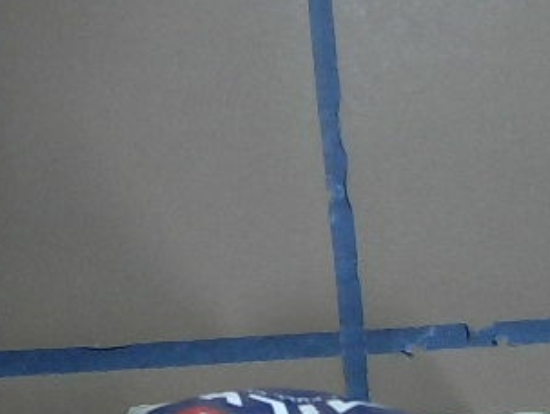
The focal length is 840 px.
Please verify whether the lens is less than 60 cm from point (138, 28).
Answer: yes
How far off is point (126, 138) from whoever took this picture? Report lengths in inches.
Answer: 13 in or so.
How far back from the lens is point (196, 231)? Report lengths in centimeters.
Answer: Roughly 33 cm.
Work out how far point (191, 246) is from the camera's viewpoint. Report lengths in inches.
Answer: Its depth is about 13 in.
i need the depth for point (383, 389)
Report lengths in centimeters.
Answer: That's 33 cm.
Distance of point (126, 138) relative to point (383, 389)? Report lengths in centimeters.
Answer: The distance is about 14 cm.
